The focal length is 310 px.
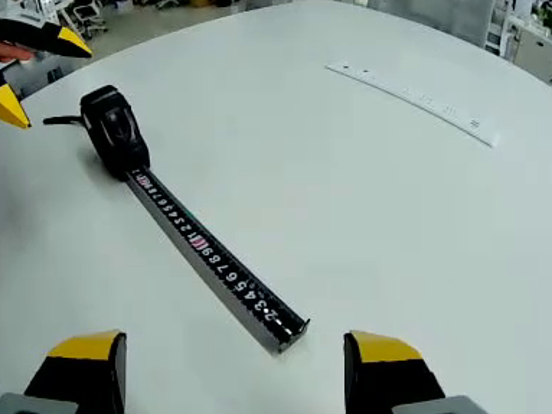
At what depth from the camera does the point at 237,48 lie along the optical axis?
534 mm

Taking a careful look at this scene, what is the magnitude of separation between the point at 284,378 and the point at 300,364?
14 millimetres

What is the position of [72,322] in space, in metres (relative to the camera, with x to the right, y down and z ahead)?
(-0.150, 0.092, 0.183)

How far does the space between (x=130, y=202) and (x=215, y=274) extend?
12.3cm

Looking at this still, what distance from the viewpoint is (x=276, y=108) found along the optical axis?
1.230 ft

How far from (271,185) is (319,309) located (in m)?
0.126

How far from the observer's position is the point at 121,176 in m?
0.282

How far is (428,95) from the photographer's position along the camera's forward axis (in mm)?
417

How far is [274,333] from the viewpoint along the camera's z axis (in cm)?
17.9

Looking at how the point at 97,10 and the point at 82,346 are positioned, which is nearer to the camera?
the point at 82,346

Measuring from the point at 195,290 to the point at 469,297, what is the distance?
0.714 feet

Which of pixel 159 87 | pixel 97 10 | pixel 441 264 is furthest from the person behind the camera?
pixel 97 10

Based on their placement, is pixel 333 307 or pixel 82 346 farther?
pixel 333 307

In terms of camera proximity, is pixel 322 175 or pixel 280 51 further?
pixel 280 51

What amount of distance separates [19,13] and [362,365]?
39.9cm

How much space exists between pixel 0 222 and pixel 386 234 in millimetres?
400

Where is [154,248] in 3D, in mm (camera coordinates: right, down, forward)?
(-97, 35, 234)

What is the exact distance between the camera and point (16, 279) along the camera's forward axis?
0.199 m

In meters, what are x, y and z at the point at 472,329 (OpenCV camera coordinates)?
(0.155, 0.094, 0.188)

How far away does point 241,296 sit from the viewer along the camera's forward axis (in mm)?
197

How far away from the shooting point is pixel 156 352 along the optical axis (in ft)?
0.584

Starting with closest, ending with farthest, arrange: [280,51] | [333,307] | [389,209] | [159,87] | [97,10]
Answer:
[333,307]
[389,209]
[159,87]
[280,51]
[97,10]

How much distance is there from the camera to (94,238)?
0.776ft
